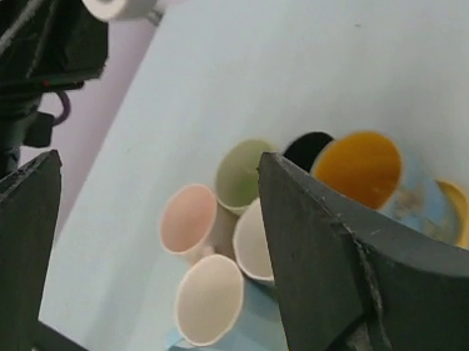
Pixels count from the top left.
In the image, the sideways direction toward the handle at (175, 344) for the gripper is right.
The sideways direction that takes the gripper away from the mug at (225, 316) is left.
